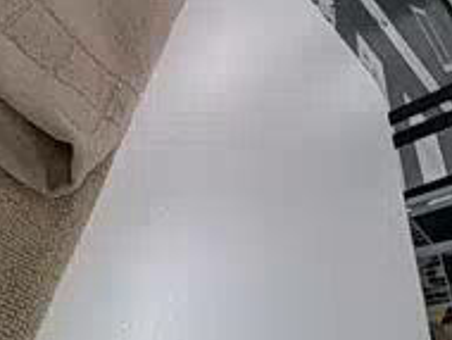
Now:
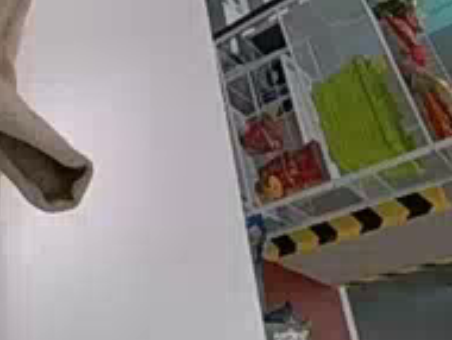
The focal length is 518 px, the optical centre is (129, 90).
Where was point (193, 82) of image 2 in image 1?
[384, 262]
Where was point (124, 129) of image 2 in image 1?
[278, 325]
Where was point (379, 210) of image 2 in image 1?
out of view
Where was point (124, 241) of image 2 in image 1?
out of view
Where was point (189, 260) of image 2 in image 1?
out of view
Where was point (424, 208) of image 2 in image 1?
out of view
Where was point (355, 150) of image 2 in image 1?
out of view
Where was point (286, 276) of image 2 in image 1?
out of view
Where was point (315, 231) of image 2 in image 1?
out of view
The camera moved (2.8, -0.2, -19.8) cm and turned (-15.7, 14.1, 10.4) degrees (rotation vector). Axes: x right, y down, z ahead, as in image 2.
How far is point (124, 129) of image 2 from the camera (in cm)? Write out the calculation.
Match in image 1: (278, 325)
Lens distortion: small
Without the rotation = (278, 325) rotated by (15.7, -14.1, -10.4) degrees = (164, 147)
Parallax in x = 164 − 124 = 40 px
Pixels from centre = 164 − 129 = 35 px
Depth = (focal length × move right − pixels from centre × move ahead) ÷ parallax = (518 × 2.8 − 35 × (-19.8)) ÷ 40 = (1450.4 − (-693)) ÷ 40 = 2143.4 ÷ 40 = 53.6 cm
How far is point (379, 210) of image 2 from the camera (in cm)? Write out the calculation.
Match in image 1: out of view, so can't triangulate
Depth ≈ 205.0 cm
